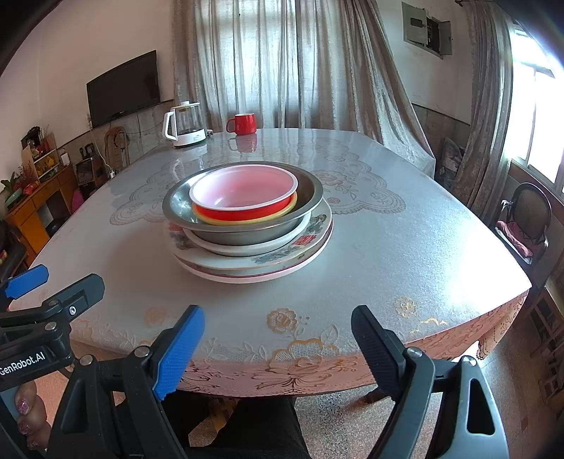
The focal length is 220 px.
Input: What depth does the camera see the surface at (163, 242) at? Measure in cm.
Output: About 27.2 cm
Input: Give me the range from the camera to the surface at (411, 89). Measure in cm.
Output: About 153.4 cm
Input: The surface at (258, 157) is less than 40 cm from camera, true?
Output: No
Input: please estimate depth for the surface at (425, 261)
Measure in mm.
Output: About 234 mm
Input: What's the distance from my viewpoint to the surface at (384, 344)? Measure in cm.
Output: About 7.4 cm
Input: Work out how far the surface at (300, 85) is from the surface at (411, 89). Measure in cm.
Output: About 129.1 cm
